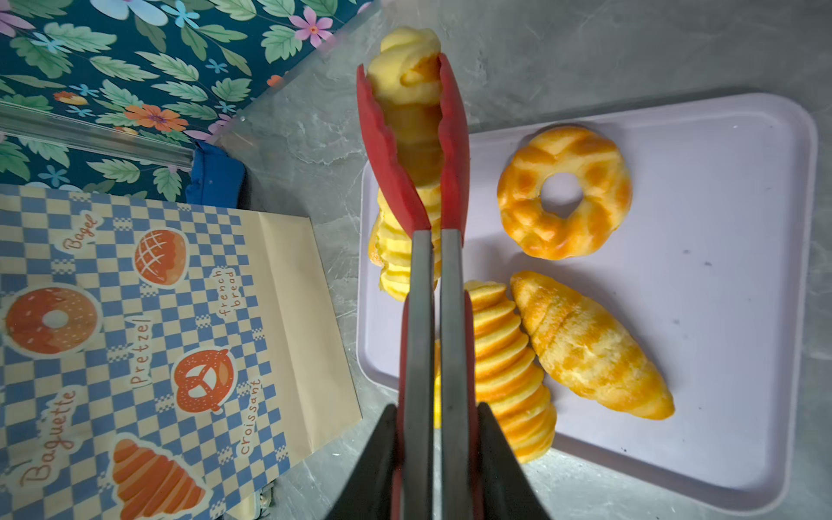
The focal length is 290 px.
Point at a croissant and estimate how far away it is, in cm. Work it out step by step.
Position in the image: (593, 358)
Opposite edges: (558, 382), (615, 319)
Size in the image = √((615 − 558)² + (382 − 319)²) = 85 px
True size ≈ 6.2 cm
Distance = focal length × true size / size in the image = 290 × 6.2 / 85 = 21.2 cm
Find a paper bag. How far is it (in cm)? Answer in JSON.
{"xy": [177, 383], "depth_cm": 25.4}
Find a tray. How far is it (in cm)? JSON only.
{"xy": [697, 273], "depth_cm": 21.6}
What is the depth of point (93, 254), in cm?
23.9
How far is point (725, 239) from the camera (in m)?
0.208
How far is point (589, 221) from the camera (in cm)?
22.8
